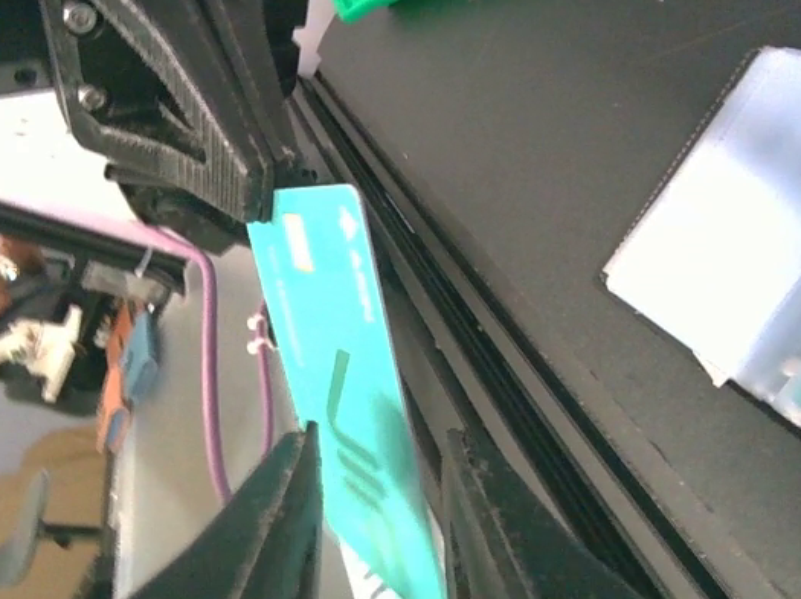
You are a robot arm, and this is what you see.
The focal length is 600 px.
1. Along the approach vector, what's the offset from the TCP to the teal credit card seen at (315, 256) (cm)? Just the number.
2.4
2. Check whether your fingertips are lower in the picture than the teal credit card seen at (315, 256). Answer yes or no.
yes
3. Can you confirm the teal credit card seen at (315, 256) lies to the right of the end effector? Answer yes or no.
no
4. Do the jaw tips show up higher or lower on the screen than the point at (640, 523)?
higher
